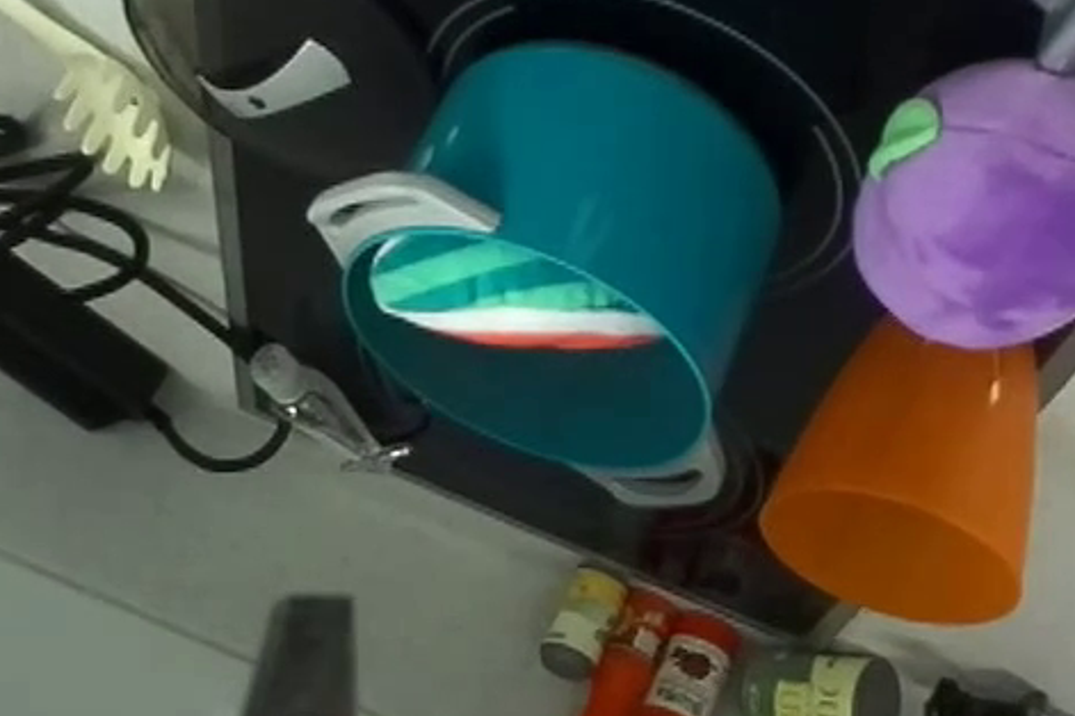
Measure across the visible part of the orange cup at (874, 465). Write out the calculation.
True span ≈ 7.1 cm
Endpoints: (789, 449), (1033, 497)
Span in the image = √((1033 - 789)² + (497 - 449)²) = 249 px
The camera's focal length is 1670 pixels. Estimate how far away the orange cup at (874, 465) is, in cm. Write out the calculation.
Distance = focal length · true span / span in the image = 1670 · 7.1 / 249 = 47.6 cm
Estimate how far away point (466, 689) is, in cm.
80.9
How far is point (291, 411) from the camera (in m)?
0.735
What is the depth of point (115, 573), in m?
0.820
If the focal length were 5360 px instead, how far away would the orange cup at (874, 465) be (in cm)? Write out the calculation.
Distance = focal length · true span / span in the image = 5360 · 7.1 / 249 = 152.8 cm
